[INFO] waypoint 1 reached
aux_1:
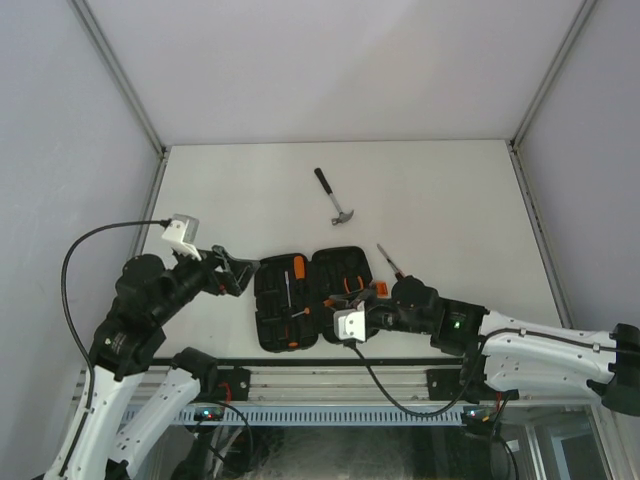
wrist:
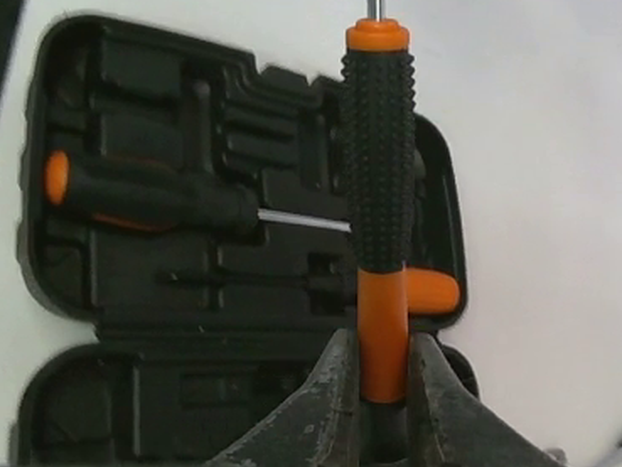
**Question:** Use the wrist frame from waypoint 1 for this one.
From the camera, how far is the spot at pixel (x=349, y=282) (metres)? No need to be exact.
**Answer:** 0.36

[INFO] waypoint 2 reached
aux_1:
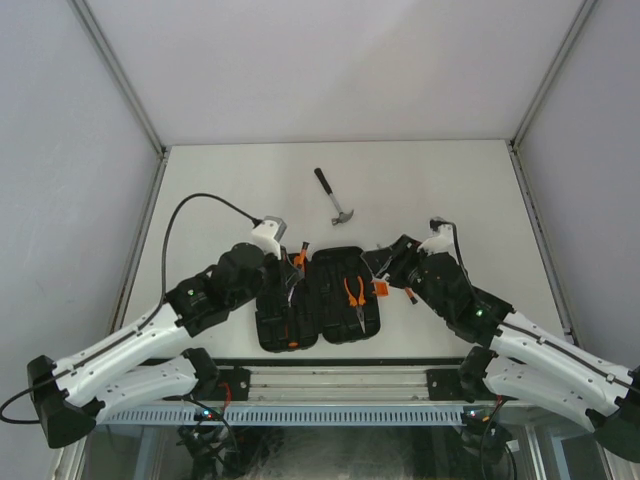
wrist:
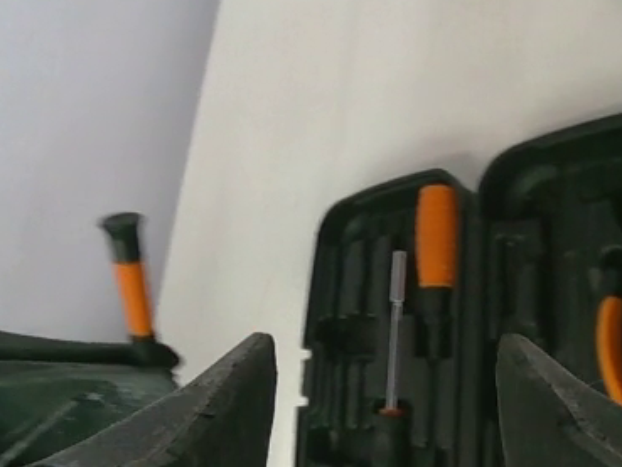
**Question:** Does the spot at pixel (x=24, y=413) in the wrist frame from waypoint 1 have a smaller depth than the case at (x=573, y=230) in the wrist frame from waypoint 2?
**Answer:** yes

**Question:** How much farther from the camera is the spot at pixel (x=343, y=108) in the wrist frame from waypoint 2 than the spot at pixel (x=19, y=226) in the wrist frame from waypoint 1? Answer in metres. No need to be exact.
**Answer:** 0.28

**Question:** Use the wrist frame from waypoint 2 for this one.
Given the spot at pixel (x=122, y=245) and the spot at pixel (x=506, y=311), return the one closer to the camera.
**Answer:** spot at pixel (x=122, y=245)

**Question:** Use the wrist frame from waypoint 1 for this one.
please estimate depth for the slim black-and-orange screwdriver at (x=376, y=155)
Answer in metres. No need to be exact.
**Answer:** 0.12

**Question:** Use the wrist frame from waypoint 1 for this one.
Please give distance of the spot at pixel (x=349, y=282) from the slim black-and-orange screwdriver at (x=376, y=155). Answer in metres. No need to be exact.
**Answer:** 0.25

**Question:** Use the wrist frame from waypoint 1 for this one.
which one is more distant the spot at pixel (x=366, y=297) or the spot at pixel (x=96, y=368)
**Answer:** spot at pixel (x=96, y=368)

